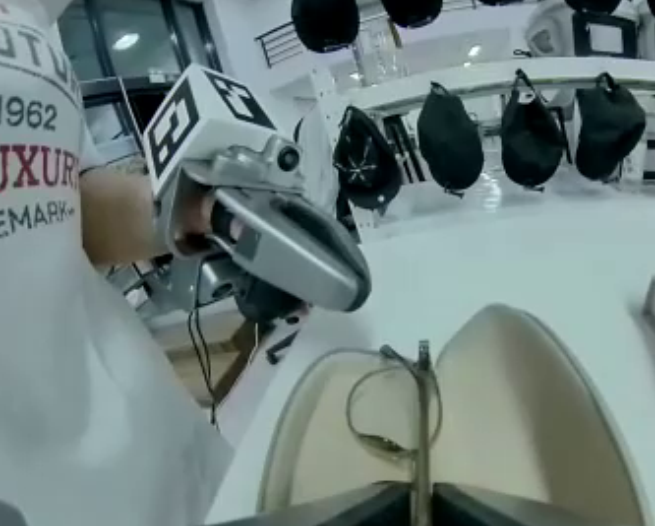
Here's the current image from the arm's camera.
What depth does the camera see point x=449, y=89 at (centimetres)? 63.4 cm, roughly.
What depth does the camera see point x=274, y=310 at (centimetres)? 23.7 cm, roughly.
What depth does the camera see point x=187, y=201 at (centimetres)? 19.7 cm, roughly.
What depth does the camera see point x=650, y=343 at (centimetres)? 11.9 cm, roughly.
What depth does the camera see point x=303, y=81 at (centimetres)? 592.0 cm, roughly.
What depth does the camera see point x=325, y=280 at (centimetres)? 16.4 cm, roughly.
